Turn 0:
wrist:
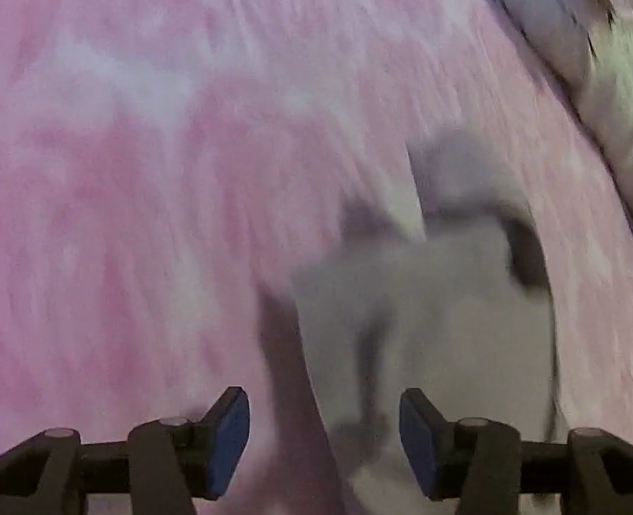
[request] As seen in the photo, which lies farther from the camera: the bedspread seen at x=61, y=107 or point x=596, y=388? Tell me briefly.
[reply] The more distant is point x=596, y=388.
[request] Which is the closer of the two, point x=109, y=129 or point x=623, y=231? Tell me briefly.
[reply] It's point x=109, y=129.
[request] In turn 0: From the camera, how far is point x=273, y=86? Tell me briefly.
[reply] Around 245 mm.
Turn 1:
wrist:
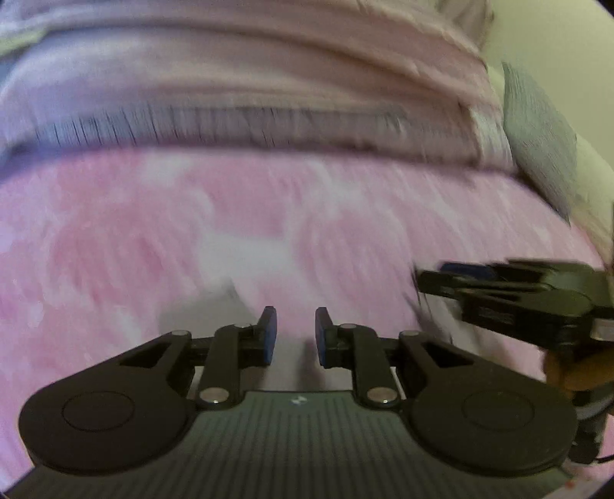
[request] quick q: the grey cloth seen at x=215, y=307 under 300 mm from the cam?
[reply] Yes
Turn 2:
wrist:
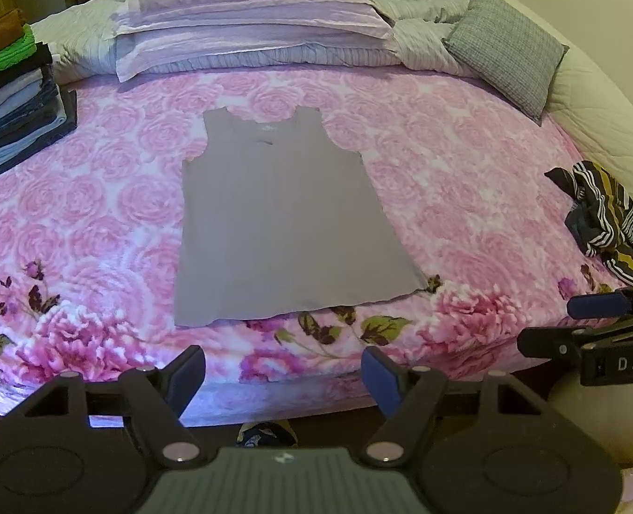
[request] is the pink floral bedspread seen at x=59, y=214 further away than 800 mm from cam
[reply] No
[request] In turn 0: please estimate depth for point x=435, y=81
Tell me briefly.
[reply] Point x=435, y=81 sits about 365 mm away.
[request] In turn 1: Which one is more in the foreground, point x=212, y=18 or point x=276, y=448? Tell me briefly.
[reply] Point x=276, y=448, I think.
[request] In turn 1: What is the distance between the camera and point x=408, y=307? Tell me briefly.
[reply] It's 216 mm away.
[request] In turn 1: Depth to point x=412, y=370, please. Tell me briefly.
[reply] It's 76 mm away.
